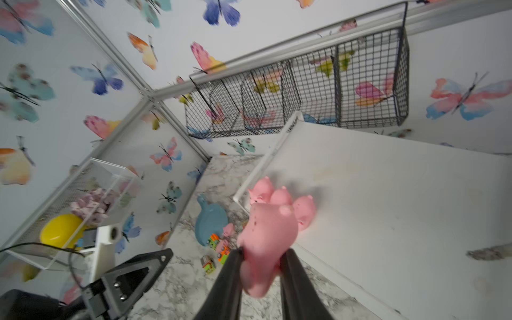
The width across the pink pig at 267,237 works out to 2.7 cm.
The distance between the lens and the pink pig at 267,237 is 9.3 cm.
